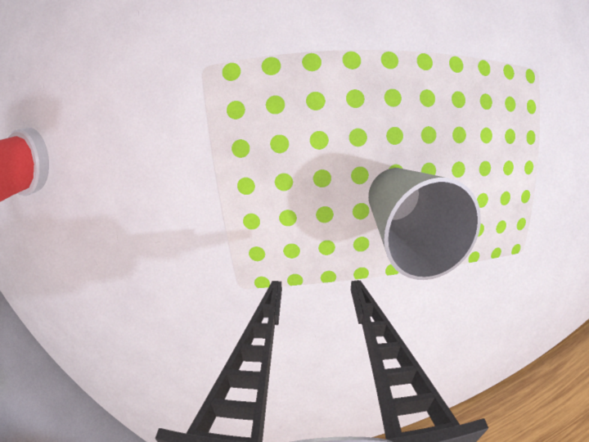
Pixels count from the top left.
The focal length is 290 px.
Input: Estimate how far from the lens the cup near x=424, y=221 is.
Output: 26.7 cm.
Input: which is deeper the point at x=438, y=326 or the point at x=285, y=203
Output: The point at x=438, y=326.
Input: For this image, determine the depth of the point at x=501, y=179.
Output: 28.1 cm.
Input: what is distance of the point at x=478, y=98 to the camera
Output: 24.9 cm.
